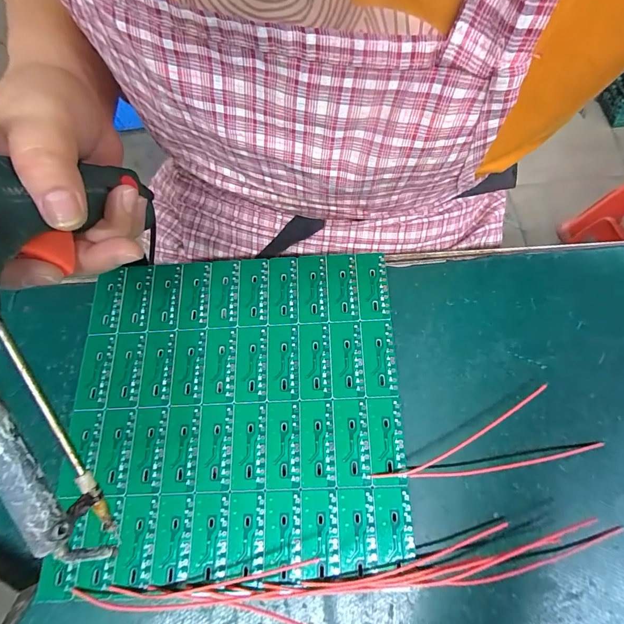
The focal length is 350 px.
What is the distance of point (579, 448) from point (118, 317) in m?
0.292

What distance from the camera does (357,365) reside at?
21.3cm

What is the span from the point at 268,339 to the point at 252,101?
0.442 ft

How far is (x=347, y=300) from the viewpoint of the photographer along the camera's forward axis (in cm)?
22.6

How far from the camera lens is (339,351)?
21.6 centimetres

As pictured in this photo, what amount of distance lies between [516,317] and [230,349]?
0.185m

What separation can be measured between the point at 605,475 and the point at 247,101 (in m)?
0.282

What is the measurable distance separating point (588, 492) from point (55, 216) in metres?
0.304

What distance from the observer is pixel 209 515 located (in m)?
0.193

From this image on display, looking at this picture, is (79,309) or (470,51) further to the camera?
(79,309)

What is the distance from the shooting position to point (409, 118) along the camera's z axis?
0.549ft

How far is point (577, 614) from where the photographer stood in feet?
0.568

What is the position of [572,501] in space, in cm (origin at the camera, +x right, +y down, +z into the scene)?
(14.3, 10.4, 18.9)

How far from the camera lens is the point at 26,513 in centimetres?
12.7

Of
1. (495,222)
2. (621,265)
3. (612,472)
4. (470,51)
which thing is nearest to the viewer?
(470,51)

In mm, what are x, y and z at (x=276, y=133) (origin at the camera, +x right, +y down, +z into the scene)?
(-19, -99, 191)

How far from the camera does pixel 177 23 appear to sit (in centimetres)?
15.2

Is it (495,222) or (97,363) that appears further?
(495,222)

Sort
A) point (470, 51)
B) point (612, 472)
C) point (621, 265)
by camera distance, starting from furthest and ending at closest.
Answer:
point (621, 265) → point (612, 472) → point (470, 51)

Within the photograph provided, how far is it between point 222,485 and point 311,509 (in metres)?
0.051

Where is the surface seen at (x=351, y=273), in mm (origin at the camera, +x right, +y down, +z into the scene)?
(27, -26, 231)

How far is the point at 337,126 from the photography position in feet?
0.586

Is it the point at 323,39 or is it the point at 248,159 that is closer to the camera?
the point at 323,39
